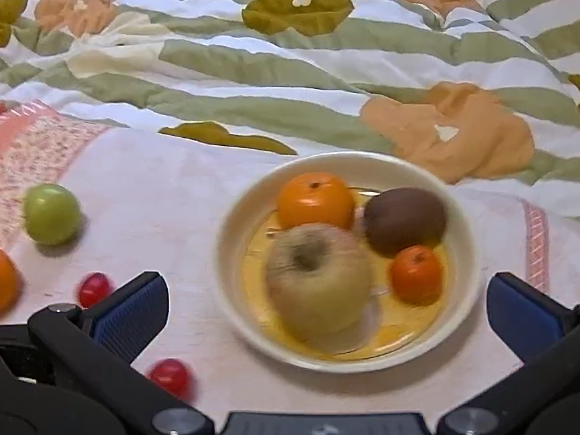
> If you're looking at the big orange at pixel (x=314, y=199) in the image and want to look at the small orange at pixel (x=418, y=274) next, which way do you shift your gaze, left or right?
A) right
B) left
A) right
> If the arm is centered on the small orange at pixel (x=418, y=274) and needs to be centered on the big orange at pixel (x=314, y=199), does it move right or left in the camera view?
A) left
B) right
A) left
> Suppose the brown kiwi gets bumped rightward in the photo. Does that move it toward the centre?
A) yes
B) no
B) no
